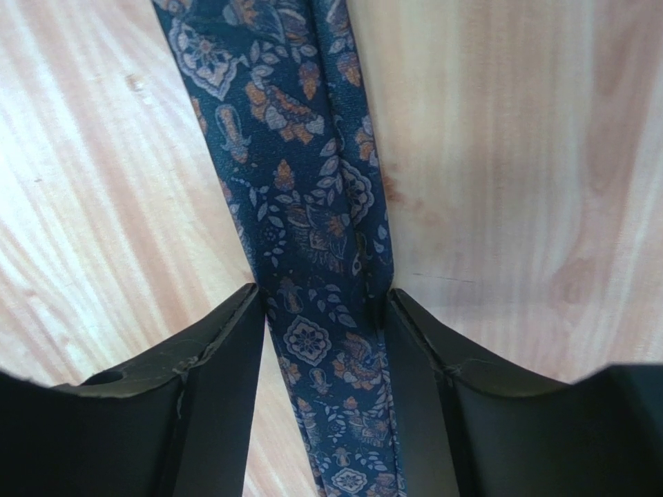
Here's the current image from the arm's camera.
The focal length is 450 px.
Q: distance camera pixel [498, 81]
Give it in centimetres. Roughly is fine. Number only.
A: 11
Q: checking depth order, pixel [479, 273] or pixel [442, 163] nearer the camera?
A: pixel [442, 163]
Q: Which of pixel [14, 90] and pixel [360, 351] is at the front, depth-wise?
A: pixel [14, 90]
Q: Which has more distance from the camera: pixel [19, 127] or pixel [139, 258]?
A: pixel [139, 258]
Q: Straight-line distance, pixel [14, 90] to pixel [139, 258]? Give it in centimetres. Roughly is fine. Number only.
A: 6
Q: How long would a straight line from pixel [498, 81] to pixel [360, 351] be? Give it in centimetres. Roughly is fine. Number only.
A: 9
Q: What is the direct line distance between pixel [442, 163] and pixel [19, 127]? Give it in centimetres. Roughly is fine. Number only.
A: 12
